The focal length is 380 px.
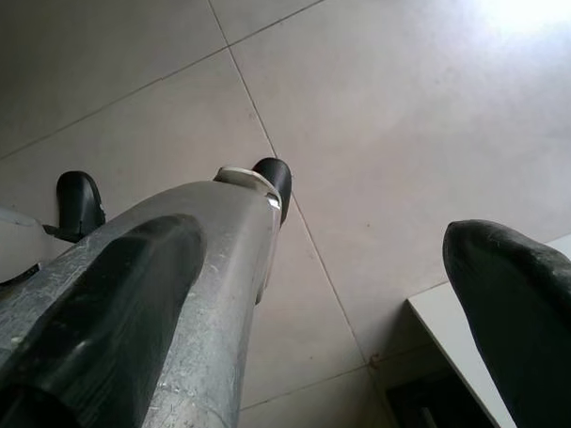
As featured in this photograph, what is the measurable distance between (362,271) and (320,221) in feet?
0.378

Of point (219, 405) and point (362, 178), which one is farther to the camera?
point (362, 178)

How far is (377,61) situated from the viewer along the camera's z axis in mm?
611

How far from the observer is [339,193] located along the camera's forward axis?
64.8 cm

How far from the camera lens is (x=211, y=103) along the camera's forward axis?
63.4cm

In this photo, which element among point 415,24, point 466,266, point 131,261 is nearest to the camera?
point 131,261

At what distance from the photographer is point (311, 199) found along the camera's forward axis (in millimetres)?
652

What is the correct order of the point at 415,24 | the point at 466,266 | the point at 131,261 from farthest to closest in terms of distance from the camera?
1. the point at 415,24
2. the point at 466,266
3. the point at 131,261

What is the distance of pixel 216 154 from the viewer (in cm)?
64.8

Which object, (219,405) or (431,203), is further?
(431,203)

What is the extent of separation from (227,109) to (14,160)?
39.0 cm

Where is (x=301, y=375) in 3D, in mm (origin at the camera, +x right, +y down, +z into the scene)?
(30, 299, 708)

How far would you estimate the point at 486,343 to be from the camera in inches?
3.41

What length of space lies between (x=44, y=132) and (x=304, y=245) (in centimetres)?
49.2

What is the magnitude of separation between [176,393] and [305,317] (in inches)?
24.25

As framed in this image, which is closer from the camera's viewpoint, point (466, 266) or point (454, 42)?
point (466, 266)

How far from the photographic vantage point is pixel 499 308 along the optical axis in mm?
79

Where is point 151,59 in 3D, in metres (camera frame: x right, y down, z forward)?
(-0.222, -0.257, 0.624)

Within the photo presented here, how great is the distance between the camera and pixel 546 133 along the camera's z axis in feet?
2.017

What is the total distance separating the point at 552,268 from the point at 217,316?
0.288 feet

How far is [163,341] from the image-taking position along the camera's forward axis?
0.081 meters

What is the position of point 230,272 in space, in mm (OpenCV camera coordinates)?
(-20, 22, 141)

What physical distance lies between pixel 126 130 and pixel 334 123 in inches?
13.95
